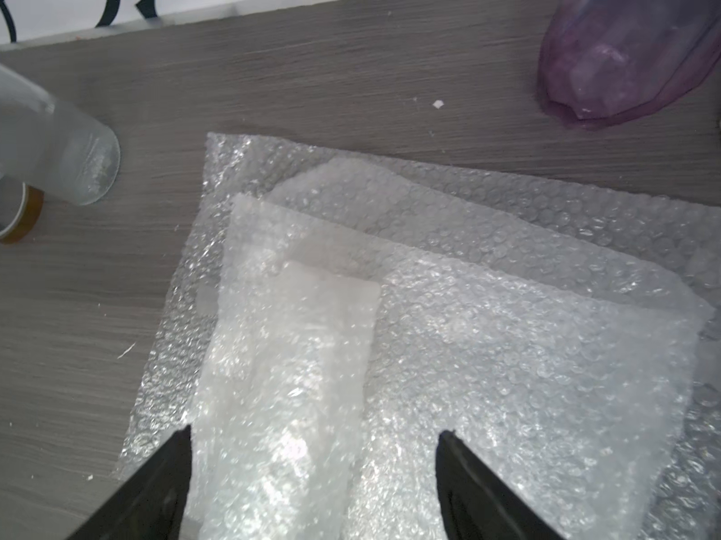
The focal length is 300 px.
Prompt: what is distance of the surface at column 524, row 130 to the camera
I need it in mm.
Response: About 257 millimeters from the camera.

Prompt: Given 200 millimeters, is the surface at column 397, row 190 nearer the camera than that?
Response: Nope.

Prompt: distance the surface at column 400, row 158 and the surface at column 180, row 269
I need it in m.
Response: ~0.228 meters

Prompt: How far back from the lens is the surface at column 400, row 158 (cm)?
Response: I'd say 26.7 centimeters.

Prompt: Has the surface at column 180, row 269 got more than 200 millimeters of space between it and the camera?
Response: Yep.

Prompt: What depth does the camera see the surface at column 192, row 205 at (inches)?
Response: Somewhere near 11.2 inches.

